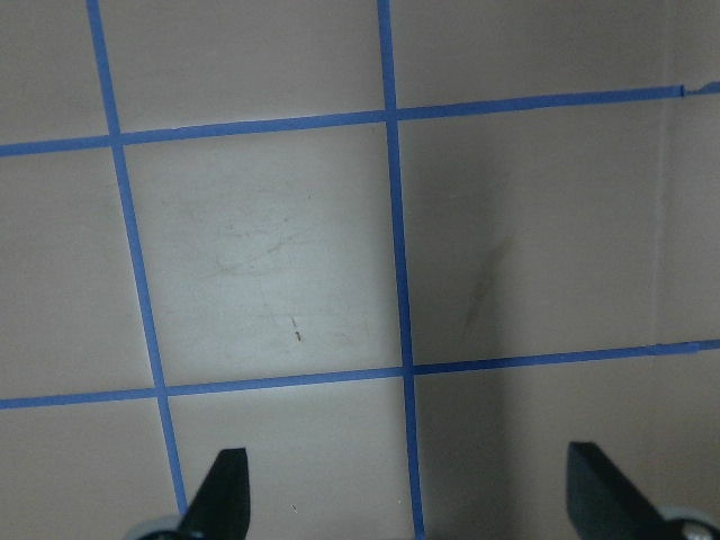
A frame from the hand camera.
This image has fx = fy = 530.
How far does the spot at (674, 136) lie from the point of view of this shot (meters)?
roughly 0.460 m
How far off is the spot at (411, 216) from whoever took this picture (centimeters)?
roughly 47.1 cm
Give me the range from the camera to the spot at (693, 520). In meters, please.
roughly 0.109 m
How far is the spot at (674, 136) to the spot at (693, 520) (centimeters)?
roughly 43.8 cm
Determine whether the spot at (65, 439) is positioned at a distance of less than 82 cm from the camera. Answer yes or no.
yes
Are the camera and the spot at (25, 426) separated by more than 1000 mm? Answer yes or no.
no
